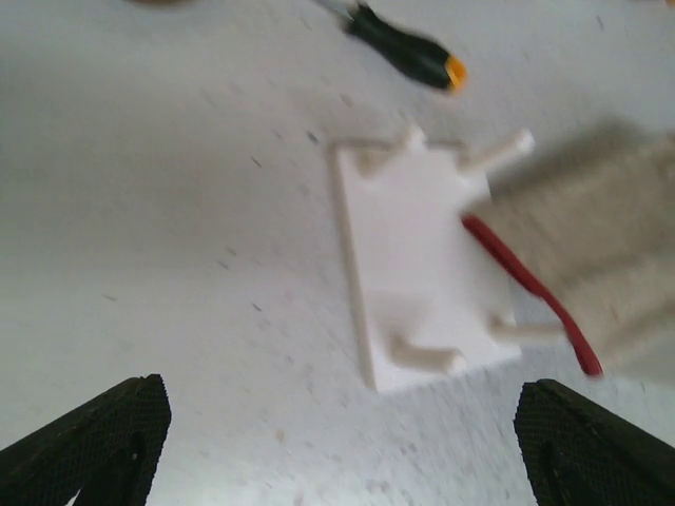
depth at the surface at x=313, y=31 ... 29.2 cm
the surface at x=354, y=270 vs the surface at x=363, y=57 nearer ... The surface at x=354, y=270
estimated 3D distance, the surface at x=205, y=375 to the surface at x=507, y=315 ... 20.9 cm
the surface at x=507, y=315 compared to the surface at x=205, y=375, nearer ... The surface at x=205, y=375
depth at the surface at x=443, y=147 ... 31.9 cm
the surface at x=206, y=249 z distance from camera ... 23.9 cm
